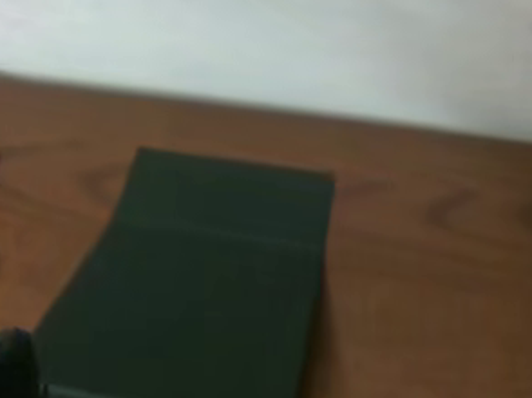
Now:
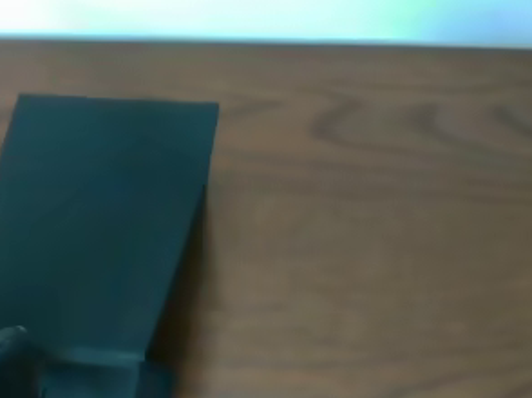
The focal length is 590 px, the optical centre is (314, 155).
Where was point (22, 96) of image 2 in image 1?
[141, 150]
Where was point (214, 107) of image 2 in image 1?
[329, 177]
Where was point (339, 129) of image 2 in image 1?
[457, 214]
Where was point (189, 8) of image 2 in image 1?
[313, 80]
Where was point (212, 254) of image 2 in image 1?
[329, 332]
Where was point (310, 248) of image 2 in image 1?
[429, 336]
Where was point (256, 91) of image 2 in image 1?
[373, 168]
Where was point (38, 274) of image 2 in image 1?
[166, 339]
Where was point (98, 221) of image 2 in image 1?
[221, 288]
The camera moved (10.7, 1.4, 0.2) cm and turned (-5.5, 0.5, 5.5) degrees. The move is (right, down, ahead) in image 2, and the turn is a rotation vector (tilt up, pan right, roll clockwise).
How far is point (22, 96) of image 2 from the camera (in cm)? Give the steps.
Same point in image 1: (141, 150)
Lens distortion: small
Corrected for the turn = (141, 150) rotated by (5.5, -0.5, -5.5) degrees = (132, 110)
Parallax in x = 132 - 22 = 110 px
Pixels from centre = 132 - 314 = -182 px
Depth = (focal length × move right - pixels from centre × move ahead) / parallax = (590 × 10.7 - (-182) × 0.2) / 110 = (6313 - (-36.4)) / 110 = 6349.4 / 110 = 57.7 cm
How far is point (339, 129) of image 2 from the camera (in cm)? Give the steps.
Same point in image 1: (457, 214)
Lens distortion: small
Corrected for the turn = (457, 214) rotated by (5.5, -0.5, -5.5) degrees = (453, 144)
Parallax in x = 453 - 339 = 114 px
Pixels from centre = 453 - 314 = 139 px
Depth = (focal length × move right - pixels from centre × move ahead) / parallax = (590 × 10.7 - 139 × 0.2) / 114 = (6313 - 27.8) / 114 = 6285.2 / 114 = 55.1 cm
